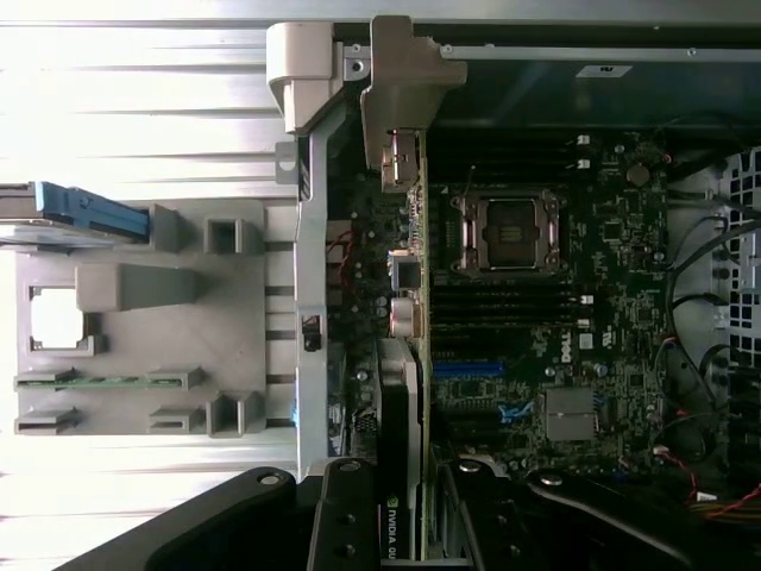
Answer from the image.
Q1. Quick one: is the CPU socket at column 511, row 231 under 21 centimeters wide?
A. No B. Yes
A1. B

